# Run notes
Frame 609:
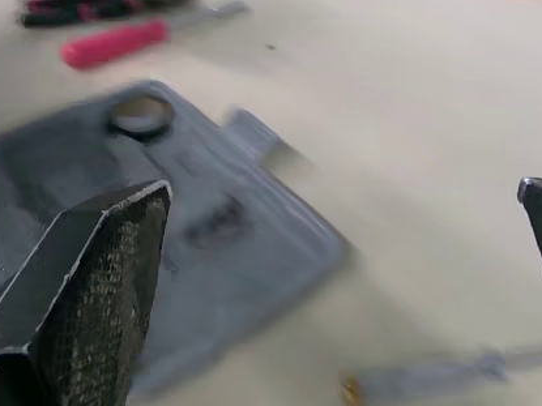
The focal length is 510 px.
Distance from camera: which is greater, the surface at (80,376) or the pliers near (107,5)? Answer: The pliers near (107,5).
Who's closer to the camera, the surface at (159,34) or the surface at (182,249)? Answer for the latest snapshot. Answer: The surface at (182,249).
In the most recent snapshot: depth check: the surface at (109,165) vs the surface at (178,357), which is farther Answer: The surface at (109,165).
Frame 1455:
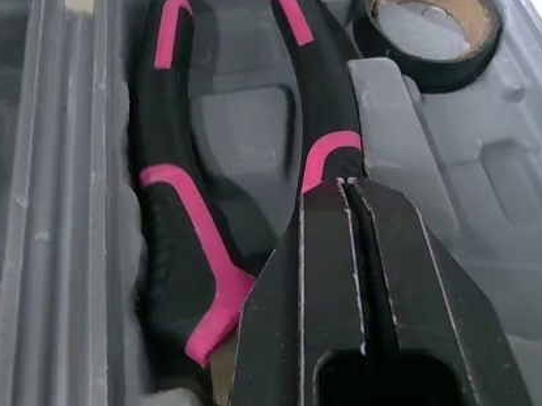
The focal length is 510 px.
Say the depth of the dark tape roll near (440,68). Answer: Approximately 124 millimeters.
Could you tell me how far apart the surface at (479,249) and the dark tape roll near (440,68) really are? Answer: Approximately 47 millimeters.
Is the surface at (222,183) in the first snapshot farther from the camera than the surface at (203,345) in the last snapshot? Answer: Yes.
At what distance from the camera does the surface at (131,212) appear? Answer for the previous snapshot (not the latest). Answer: Approximately 83 millimeters.
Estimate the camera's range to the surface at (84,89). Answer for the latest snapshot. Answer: Approximately 118 millimeters.
